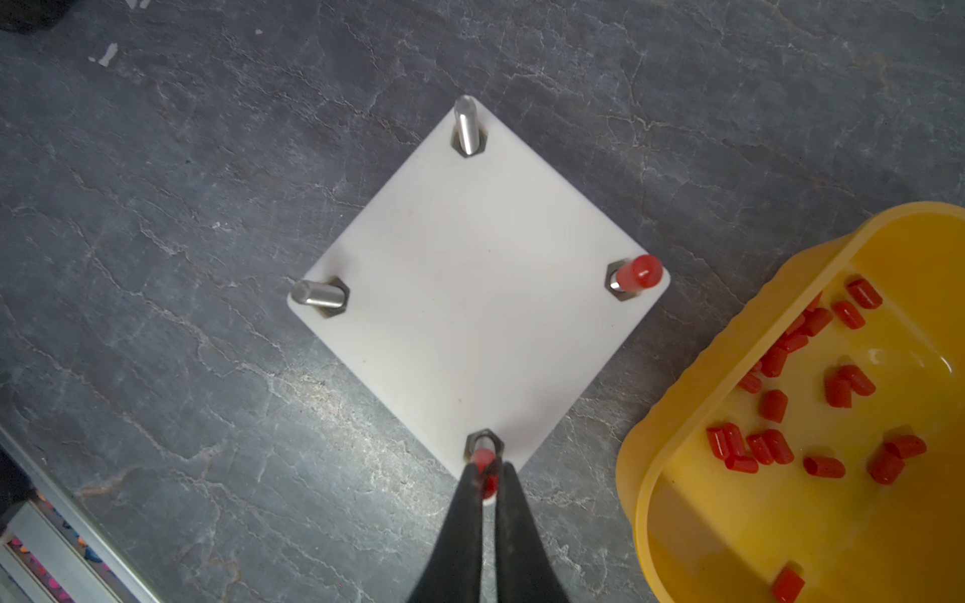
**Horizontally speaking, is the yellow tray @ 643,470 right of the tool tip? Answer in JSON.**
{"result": true}

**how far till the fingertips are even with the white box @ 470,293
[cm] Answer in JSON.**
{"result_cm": 5.5}

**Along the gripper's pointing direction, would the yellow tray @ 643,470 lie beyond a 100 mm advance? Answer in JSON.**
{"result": false}

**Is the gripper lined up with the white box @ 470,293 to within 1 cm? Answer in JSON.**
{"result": false}

